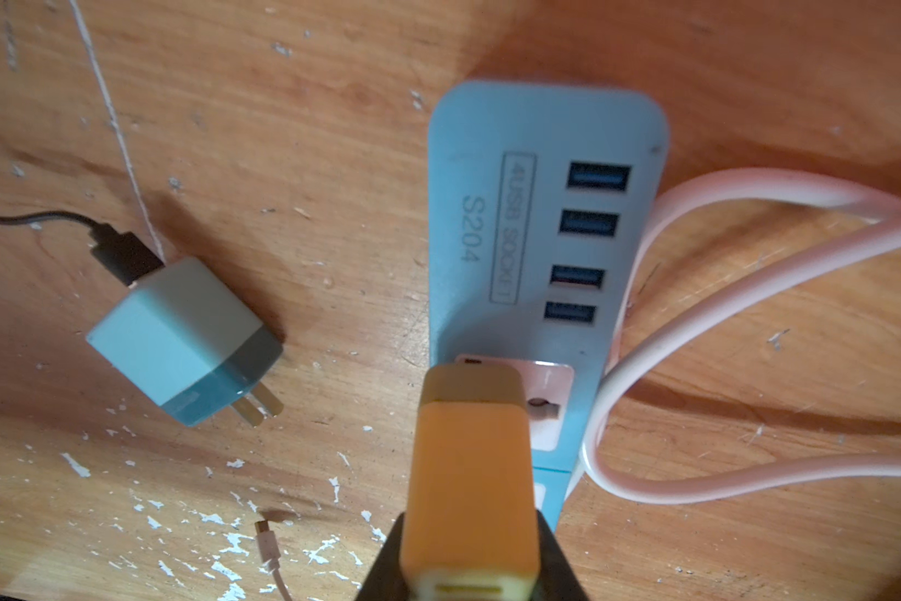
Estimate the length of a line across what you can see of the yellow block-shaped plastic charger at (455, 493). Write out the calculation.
Actual span ≈ 2.5 cm
Edge pixels: (409, 491), (533, 499)
Span in the image = √((533 - 409)² + (499 - 491)²) = 124 px
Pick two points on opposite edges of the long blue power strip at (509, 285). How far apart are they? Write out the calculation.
Actual span ≈ 4.8 cm
Edge pixels: (429, 262), (616, 316)
Span in the image = √((616 - 429)² + (316 - 262)²) = 195 px
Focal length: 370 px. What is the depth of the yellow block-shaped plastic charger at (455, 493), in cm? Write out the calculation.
Depth = focal length × actual span / span in the image = 370 × 2.5 / 124 = 7.5 cm
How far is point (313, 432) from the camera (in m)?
0.176
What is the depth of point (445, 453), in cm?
7.8
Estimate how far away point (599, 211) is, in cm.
8.0
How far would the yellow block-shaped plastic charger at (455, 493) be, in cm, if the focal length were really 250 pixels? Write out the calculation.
Depth = focal length × actual span / span in the image = 250 × 2.5 / 124 = 5.0 cm
